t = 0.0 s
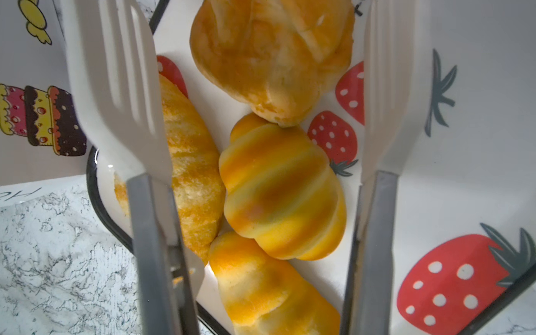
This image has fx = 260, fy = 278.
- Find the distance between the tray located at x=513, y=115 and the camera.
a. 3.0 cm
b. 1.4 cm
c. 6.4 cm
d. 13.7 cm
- d. 13.7 cm
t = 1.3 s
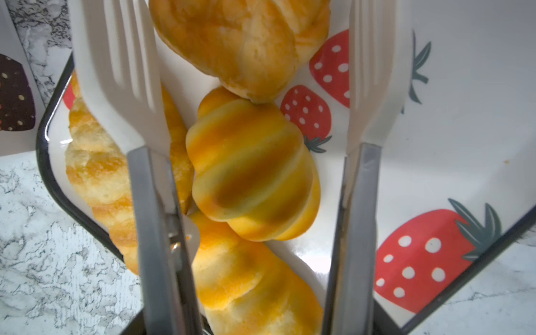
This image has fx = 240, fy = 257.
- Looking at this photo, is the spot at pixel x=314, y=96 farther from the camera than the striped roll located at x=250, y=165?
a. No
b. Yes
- b. Yes
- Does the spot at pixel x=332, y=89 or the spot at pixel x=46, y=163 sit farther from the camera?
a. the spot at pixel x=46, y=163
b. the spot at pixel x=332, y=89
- a. the spot at pixel x=46, y=163
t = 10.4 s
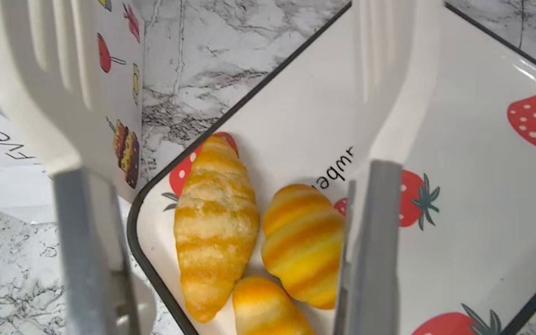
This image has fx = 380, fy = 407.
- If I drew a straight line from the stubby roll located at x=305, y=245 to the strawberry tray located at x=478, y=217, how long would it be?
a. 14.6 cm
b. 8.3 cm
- a. 14.6 cm
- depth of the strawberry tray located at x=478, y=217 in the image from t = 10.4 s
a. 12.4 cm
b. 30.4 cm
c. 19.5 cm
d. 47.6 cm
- b. 30.4 cm
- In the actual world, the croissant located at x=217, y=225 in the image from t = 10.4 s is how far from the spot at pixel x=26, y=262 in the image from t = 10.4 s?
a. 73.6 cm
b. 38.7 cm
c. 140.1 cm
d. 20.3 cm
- d. 20.3 cm
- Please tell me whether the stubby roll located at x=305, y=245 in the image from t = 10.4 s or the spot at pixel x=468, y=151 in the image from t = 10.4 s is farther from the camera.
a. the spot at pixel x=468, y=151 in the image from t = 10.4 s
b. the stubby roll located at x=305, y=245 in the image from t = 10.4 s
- a. the spot at pixel x=468, y=151 in the image from t = 10.4 s
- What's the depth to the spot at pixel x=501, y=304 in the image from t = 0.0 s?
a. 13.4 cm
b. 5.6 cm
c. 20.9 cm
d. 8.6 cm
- a. 13.4 cm
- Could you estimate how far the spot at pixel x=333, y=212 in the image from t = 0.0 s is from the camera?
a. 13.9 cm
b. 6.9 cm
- a. 13.9 cm
